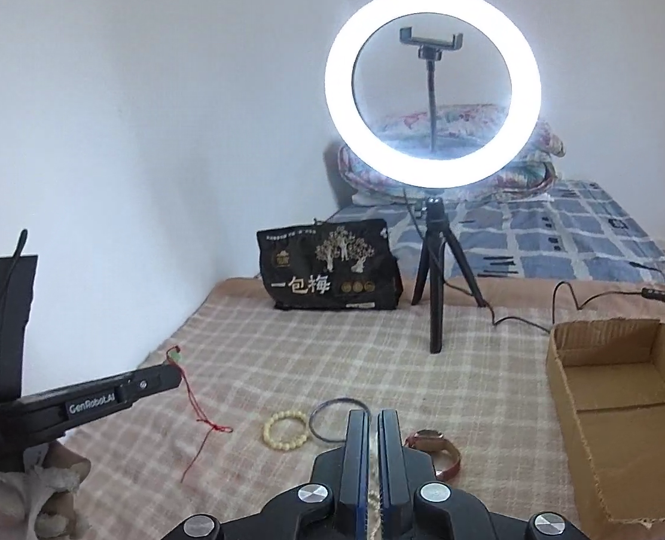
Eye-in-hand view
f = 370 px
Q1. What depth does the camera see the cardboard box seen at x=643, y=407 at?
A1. Roughly 0.272m.

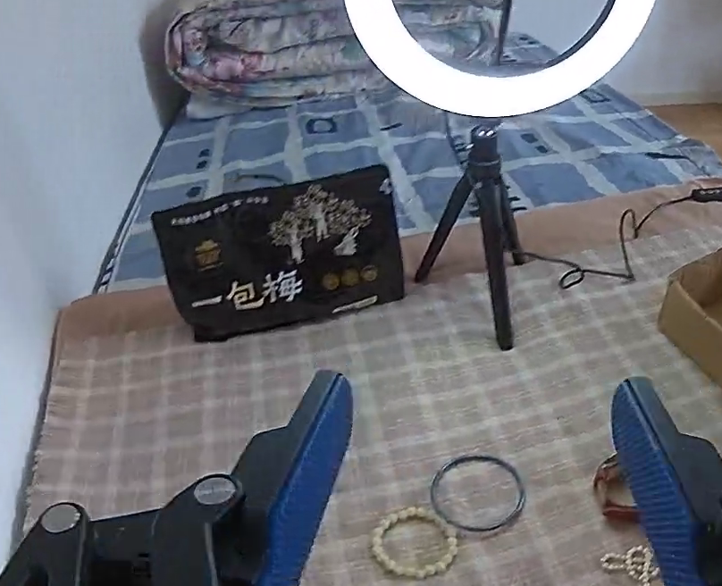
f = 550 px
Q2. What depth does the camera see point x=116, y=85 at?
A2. Roughly 0.851m.

